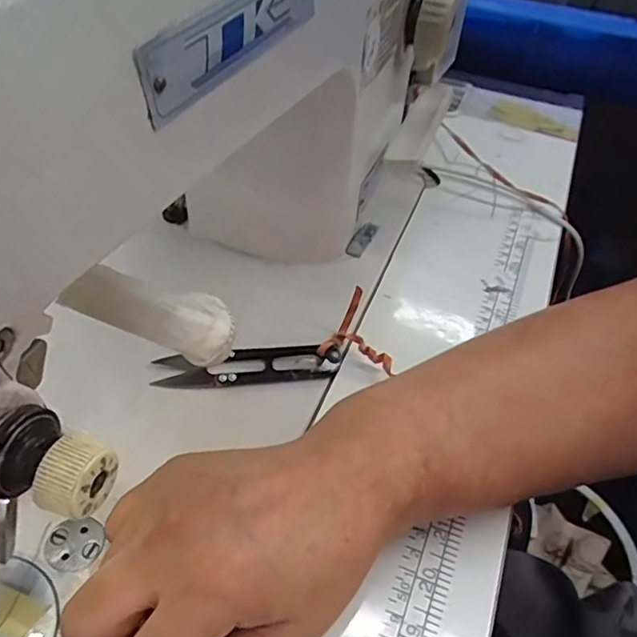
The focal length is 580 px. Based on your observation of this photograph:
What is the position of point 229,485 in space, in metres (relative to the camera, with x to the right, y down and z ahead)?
(-0.034, 0.064, 0.223)

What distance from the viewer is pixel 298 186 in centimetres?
36.7

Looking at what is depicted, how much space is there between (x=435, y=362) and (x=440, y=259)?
0.132m

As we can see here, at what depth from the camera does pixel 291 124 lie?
0.336m

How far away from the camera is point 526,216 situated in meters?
0.441

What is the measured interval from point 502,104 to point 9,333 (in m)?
0.532

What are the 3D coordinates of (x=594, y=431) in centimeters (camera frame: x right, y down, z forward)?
(12.5, 5.1, 26.1)

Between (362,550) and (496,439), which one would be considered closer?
(362,550)

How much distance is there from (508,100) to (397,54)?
252 mm

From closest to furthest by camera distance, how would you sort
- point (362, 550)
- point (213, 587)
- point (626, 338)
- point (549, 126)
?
1. point (213, 587)
2. point (362, 550)
3. point (626, 338)
4. point (549, 126)

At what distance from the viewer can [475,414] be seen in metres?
0.250

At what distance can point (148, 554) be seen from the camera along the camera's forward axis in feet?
0.659

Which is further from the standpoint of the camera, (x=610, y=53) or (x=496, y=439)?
(x=610, y=53)

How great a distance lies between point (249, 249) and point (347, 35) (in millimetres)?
147

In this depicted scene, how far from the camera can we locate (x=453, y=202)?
1.470 feet

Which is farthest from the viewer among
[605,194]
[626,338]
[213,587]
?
[605,194]

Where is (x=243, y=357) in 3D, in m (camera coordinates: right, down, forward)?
(-0.042, 0.022, 0.328)

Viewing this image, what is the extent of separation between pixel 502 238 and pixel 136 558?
32.4 centimetres

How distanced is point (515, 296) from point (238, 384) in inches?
7.40

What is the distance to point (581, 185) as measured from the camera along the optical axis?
0.820 metres

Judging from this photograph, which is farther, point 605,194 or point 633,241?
point 633,241

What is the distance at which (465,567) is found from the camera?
255mm

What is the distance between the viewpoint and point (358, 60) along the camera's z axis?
299 mm
